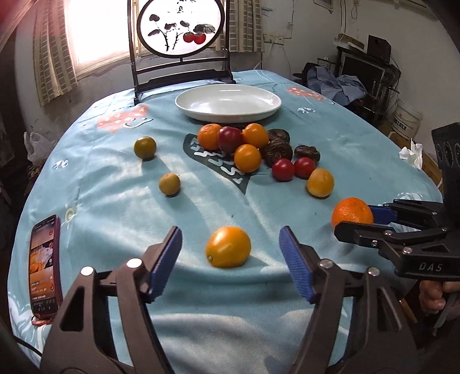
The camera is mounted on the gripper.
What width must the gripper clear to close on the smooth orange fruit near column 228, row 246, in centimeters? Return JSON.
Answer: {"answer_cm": 3.9}
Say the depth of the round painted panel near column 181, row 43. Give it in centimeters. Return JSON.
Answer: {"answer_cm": 45.4}
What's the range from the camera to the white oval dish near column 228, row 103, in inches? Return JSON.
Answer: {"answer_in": 17.1}
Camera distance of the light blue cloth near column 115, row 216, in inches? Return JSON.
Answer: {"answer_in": 7.4}
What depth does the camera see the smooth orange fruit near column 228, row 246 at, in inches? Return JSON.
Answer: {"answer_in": 5.4}
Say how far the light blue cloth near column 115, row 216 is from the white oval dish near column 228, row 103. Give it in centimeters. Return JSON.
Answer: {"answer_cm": 38.0}
